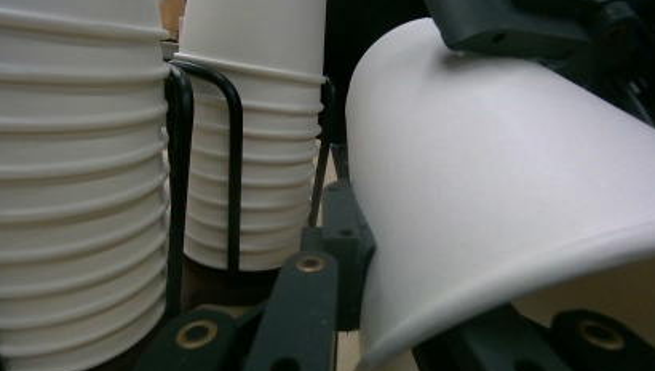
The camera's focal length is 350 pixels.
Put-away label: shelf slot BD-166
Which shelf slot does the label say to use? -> Shelf slot BD-166
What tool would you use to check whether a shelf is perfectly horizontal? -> A spirit level
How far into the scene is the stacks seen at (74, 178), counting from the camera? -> 4.5 inches, roughly.
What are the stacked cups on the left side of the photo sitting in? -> The stacked white cups are sitting in a dark wire holder.
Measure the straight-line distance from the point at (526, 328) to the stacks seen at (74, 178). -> My estimate is 5.2 inches.
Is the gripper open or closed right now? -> Partly open, around a white cup
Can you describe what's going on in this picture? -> A dark gripper with jointed fingers is holding a plain white cup tilted on its side. Next to it, two tall stacks of similar white cups stand in a dark wire holder.
